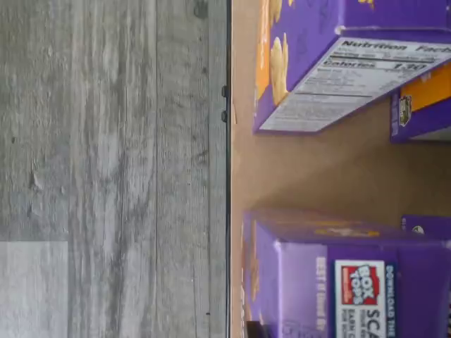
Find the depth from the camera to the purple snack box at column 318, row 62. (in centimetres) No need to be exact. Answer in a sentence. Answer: It's 15 cm away.
